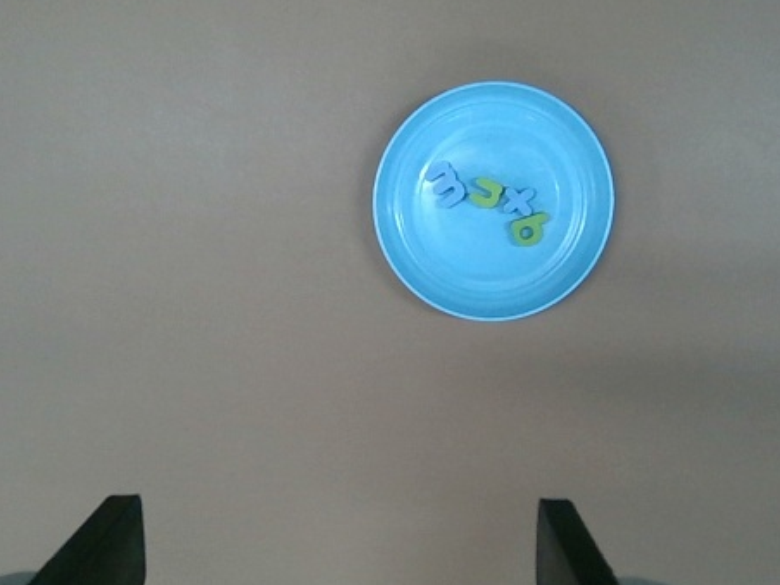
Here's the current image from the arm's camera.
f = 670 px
What does the blue plate at 492,194 measure across?
=> The real-world width of the blue plate at 492,194 is close to 7.8 inches.
